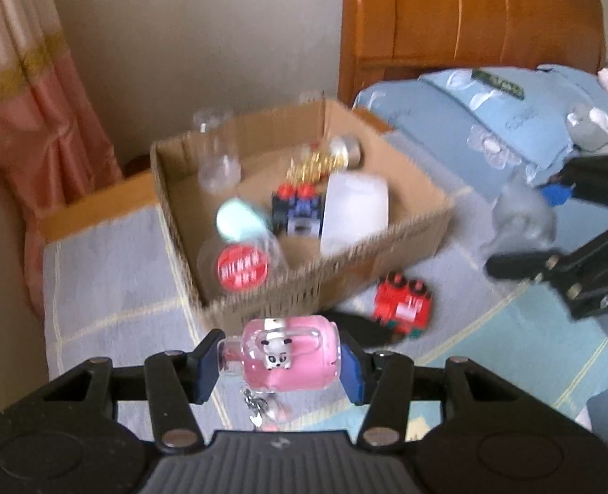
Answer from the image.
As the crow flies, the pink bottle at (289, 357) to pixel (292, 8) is 0.976 metres.
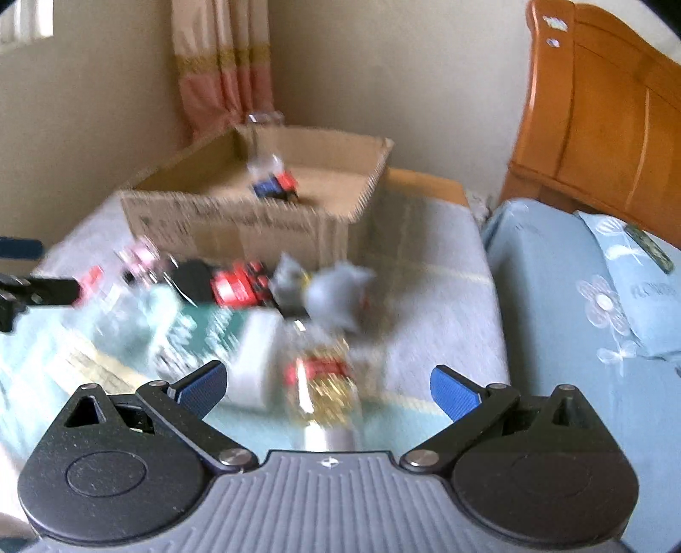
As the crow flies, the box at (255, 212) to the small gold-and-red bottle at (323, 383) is 0.145 metres.
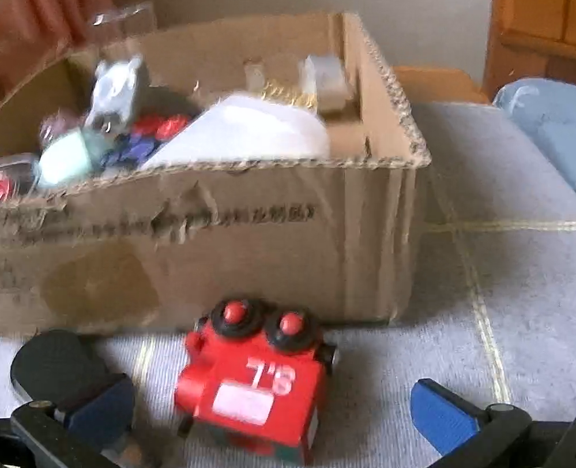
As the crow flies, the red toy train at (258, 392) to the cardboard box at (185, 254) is 0.052 metres.
